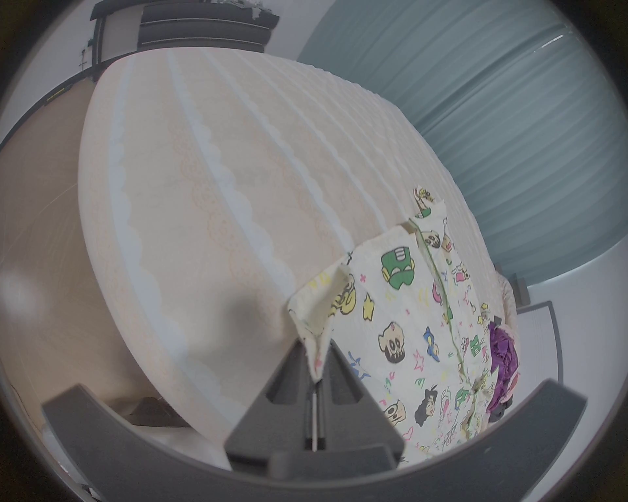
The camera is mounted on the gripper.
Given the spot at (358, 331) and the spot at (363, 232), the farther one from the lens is the spot at (363, 232).
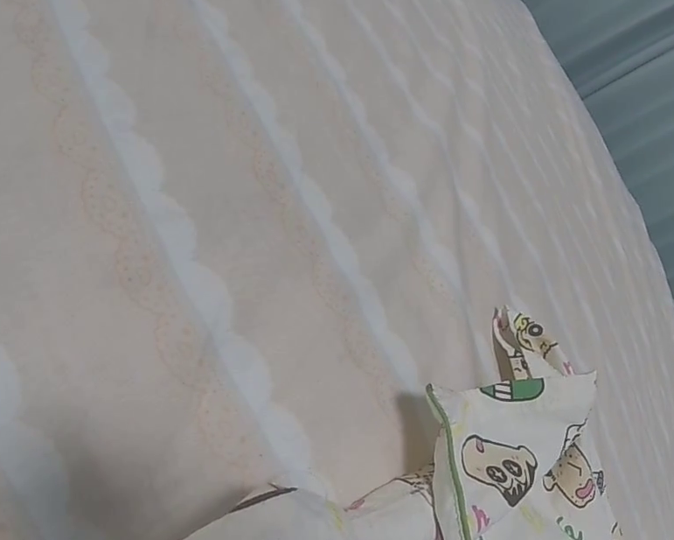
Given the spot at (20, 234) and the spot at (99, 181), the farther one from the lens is the spot at (99, 181).
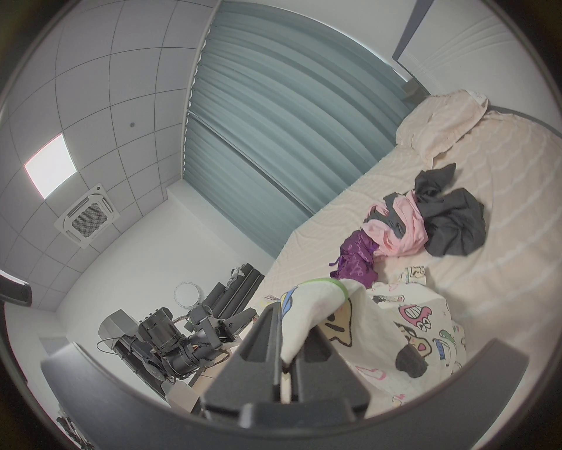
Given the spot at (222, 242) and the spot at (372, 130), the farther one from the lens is the spot at (222, 242).
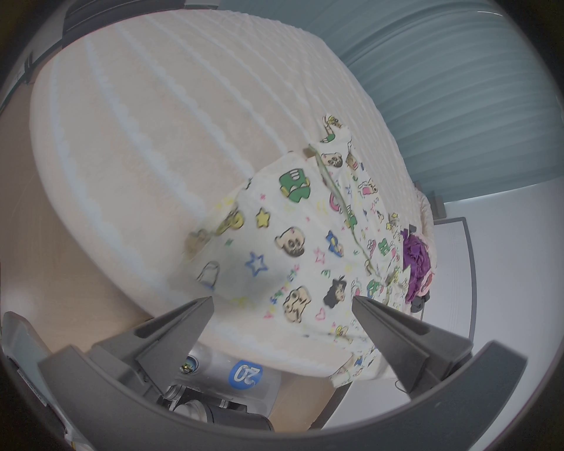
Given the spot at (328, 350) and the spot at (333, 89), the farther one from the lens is the spot at (333, 89).
